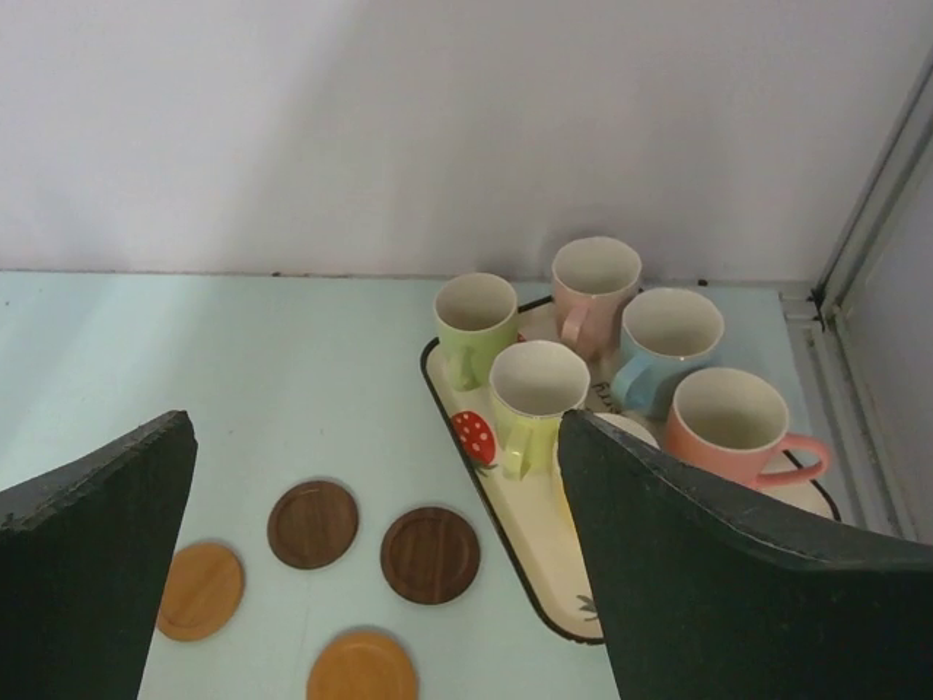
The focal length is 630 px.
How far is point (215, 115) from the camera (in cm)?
70.0
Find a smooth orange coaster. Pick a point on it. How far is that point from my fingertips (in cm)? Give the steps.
Where the fingertips would meet: pixel (374, 425), depth ≈ 14.9 cm
Smooth orange coaster: pixel (201, 597), depth ≈ 57.4 cm
Ahead = object depth − fingertip depth = 57.4 − 14.9 = 42.5 cm
Right of the fingertips ≈ -16.0 cm
Down from the fingertips ≈ 20.7 cm
Distance = √(ahead² + right² + down²) = √(42.5² + (-16.0)² + 20.7²) = 49.9 cm
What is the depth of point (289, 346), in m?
0.767
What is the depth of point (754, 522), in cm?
8.1
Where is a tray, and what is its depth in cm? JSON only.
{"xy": [519, 502], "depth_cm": 58.1}
